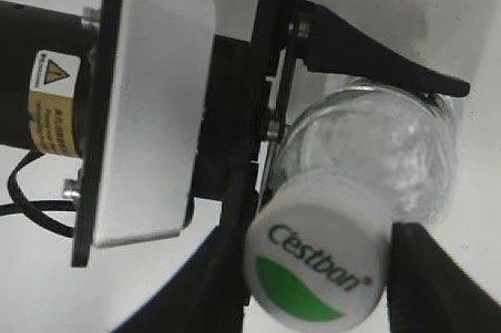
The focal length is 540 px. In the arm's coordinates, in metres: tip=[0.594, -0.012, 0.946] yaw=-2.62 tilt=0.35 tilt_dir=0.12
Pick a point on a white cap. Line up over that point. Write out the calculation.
White cap: pixel (317, 243)
Spot straight below the gripper: (319, 265)
Error right in the picture ≈ 0.002 m
Error up in the picture ≈ 0.010 m
Picture right, in the arm's axes = (cos(yaw), sin(yaw)) = (cos(-2.62), sin(-2.62)) = (-0.867, -0.498)
Picture up, in the arm's axes = (-sin(yaw), cos(yaw)) = (0.498, -0.867)
Move = error right × picture right + error up × picture up = 0.002 × (-0.867, -0.498) + 0.010 × (0.498, -0.867) = (0.003, -0.010) m
Target = tip + move = (0.594, -0.012) + (0.003, -0.010) = (0.597, -0.022) m
Length of the move = √(0.003² + (-0.010)²) = 0.010 m
Lined up already (within 0.02 m)? 0.010 < 0.02, so yes
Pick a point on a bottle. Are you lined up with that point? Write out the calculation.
Bottle: pixel (364, 163)
Spot straight below the gripper: (319, 265)
Error right in the picture ≈ -0.002 m
Error up in the picture ≈ 0.007 m
Picture right, in the arm's axes = (cos(yaw), sin(yaw)) = (cos(-2.62), sin(-2.62)) = (-0.867, -0.498)
Picture up, in the arm's axes = (-sin(yaw), cos(yaw)) = (0.498, -0.867)
Move = error right × picture right + error up × picture up = -0.002 × (-0.867, -0.498) + 0.007 × (0.498, -0.867) = (0.005, -0.005) m
Target = tip + move = (0.594, -0.012) + (0.005, -0.005) = (0.599, -0.017) m
Length of the move = √(0.005² + (-0.005)²) = 0.007 m
Lined up (within 0.02 m)? 0.007 < 0.02, so yes
